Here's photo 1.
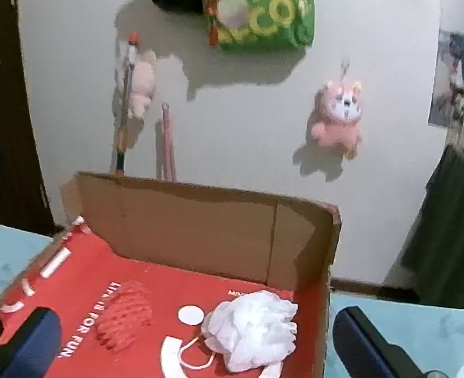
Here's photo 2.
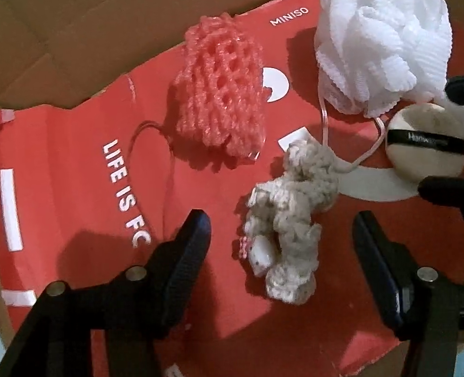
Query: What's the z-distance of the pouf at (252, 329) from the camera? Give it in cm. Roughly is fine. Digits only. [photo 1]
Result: 31
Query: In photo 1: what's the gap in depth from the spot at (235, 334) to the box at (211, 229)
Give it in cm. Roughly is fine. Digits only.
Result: 11
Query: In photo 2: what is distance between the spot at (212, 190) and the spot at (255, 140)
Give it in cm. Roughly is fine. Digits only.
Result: 4
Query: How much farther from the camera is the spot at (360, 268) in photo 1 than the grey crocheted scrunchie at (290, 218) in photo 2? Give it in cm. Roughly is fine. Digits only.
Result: 123
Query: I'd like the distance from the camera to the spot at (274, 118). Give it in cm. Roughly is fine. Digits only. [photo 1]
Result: 117
